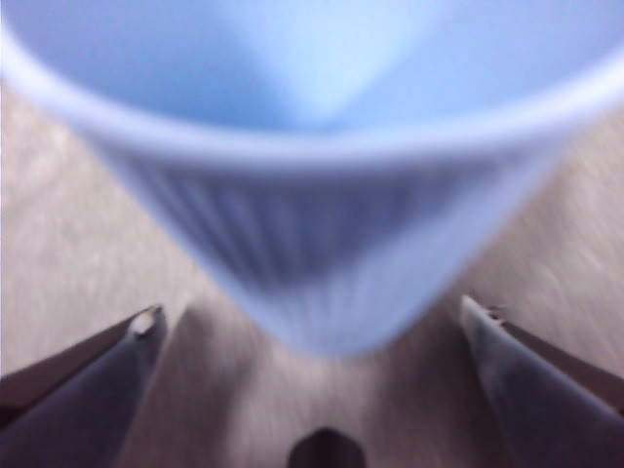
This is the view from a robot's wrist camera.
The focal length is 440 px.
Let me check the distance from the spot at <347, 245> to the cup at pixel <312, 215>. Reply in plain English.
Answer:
0.4 inches or so.
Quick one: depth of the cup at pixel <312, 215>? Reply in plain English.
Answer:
The depth is 2.4 inches.
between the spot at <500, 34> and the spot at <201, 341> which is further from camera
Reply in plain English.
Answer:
The spot at <201, 341>, I'd say.
